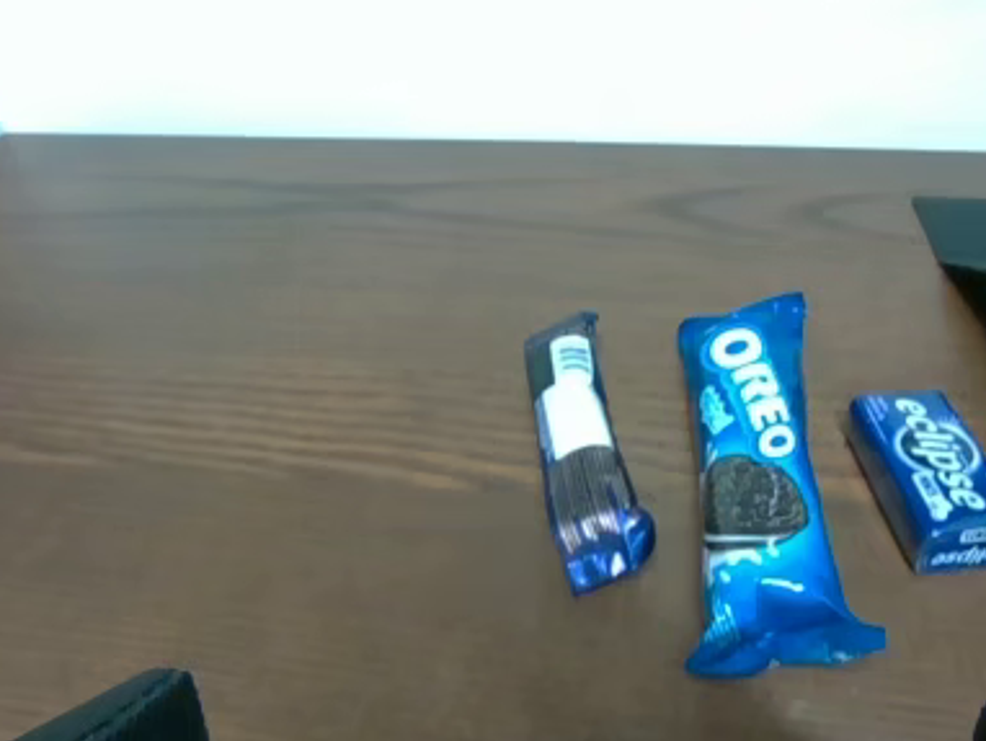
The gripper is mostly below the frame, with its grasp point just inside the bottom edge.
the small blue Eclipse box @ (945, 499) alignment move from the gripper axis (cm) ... right 12.8 / down 8.1
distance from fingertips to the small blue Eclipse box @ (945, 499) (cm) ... 23.5
